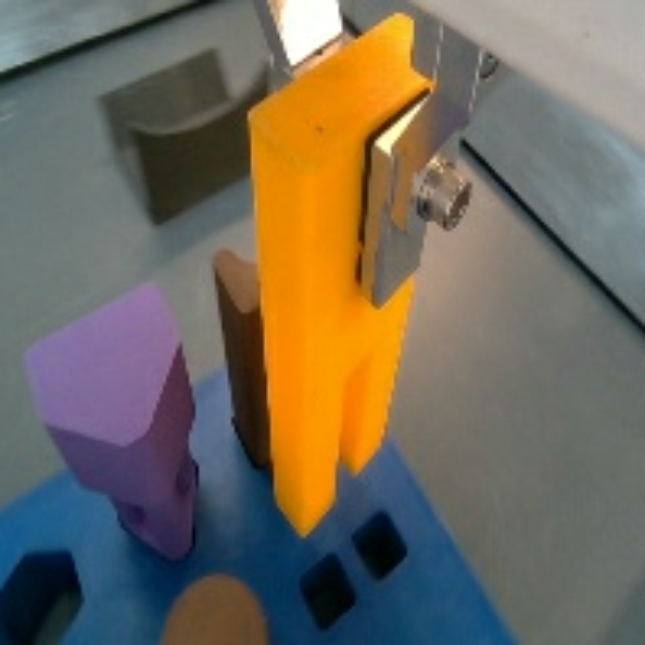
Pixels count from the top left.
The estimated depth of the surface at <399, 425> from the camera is 0.353 m.
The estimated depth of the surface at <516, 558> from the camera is 0.312 m.
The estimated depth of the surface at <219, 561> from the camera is 0.255 m.
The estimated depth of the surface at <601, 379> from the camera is 0.379 m.
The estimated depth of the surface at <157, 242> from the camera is 0.425 m.
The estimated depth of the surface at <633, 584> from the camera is 0.307 m.
